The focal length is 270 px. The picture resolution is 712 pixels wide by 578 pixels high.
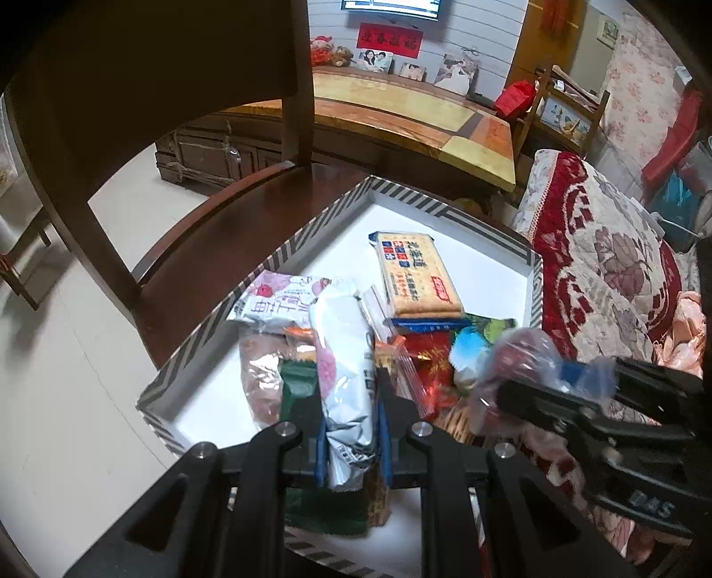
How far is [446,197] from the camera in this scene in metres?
0.540

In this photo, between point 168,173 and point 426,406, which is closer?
point 426,406

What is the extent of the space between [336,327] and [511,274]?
10.60 inches

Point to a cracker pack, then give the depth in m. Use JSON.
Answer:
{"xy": [415, 275], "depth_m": 0.219}

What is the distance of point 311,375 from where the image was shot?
134 millimetres

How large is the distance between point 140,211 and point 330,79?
1.025 metres

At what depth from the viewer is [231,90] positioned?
8.19 inches

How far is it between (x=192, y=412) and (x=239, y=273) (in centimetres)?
13.7

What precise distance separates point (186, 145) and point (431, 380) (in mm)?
1184

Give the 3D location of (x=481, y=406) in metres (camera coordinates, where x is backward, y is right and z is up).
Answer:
(-0.128, 0.069, -0.054)

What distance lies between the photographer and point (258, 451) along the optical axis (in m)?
0.066

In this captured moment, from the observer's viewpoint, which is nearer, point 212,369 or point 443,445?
point 443,445

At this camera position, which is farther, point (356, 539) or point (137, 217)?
point (137, 217)

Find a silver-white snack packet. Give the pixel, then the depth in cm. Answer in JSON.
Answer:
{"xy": [344, 377], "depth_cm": 8.2}

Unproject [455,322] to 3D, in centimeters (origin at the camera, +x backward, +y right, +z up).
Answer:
(-19.2, 7.7, -1.2)

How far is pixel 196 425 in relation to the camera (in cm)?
15.7

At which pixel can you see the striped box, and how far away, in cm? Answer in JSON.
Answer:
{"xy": [444, 210], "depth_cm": 28.3}

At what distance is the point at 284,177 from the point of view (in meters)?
0.352

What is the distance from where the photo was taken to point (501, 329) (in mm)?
194

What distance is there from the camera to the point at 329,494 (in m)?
0.115
